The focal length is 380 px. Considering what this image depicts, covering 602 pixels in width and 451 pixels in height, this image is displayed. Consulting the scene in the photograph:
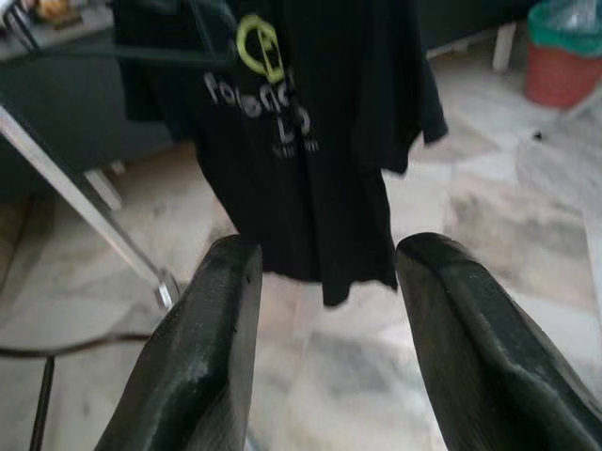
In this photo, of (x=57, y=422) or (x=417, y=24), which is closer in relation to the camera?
(x=417, y=24)

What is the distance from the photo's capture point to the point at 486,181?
1.053 m

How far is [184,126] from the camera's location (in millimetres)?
558

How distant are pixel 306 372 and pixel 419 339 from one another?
29.72 inches

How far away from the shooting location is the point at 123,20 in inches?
16.93

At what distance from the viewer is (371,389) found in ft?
2.452

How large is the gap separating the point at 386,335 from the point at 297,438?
0.266 meters

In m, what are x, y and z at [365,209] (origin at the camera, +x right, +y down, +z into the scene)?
(0.085, -0.023, 0.547)

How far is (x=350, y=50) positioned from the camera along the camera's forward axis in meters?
0.364

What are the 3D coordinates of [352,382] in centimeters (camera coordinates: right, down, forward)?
(9.2, 31.4, 76.2)

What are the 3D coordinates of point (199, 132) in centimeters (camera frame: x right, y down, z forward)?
(-15.6, -13.8, 56.6)

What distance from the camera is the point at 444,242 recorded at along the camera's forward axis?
0.087 meters

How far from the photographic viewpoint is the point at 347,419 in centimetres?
71.8

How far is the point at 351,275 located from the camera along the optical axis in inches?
27.41

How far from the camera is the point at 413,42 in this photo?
0.336m

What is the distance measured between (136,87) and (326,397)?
63.9 cm

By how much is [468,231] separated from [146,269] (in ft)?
2.482

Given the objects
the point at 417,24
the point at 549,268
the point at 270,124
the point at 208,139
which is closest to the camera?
the point at 417,24

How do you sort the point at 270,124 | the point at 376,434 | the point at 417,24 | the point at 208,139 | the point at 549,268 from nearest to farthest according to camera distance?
the point at 417,24 < the point at 270,124 < the point at 208,139 < the point at 376,434 < the point at 549,268

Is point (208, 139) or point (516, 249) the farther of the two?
point (516, 249)

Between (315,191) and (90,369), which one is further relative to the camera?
(90,369)

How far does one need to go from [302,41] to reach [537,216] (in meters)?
0.837

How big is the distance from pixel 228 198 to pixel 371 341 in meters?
0.427
